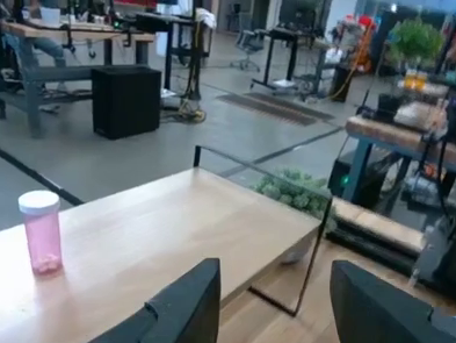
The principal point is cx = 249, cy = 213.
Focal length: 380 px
Input: Where is the pink bottle located with respect to the camera? Answer as x, y, z in millimeters, with axes x forward, y left, z up.
Output: (268, 150, 7)
